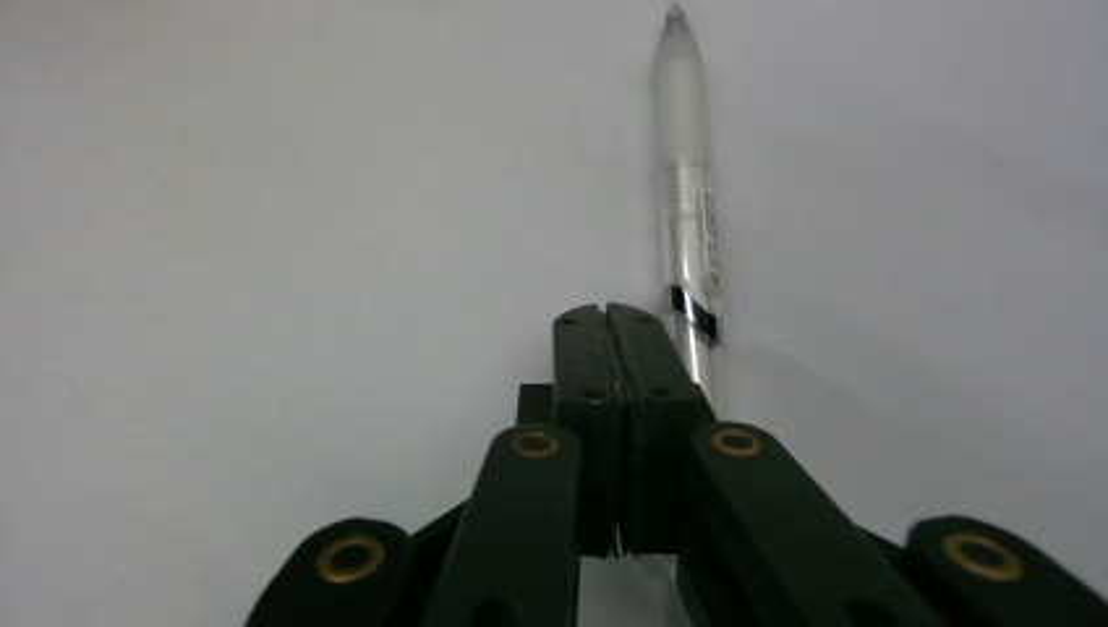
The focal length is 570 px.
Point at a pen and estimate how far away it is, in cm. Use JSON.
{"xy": [691, 252], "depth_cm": 12.4}
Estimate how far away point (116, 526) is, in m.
0.112
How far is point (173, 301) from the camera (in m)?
0.131
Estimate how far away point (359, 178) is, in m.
0.141
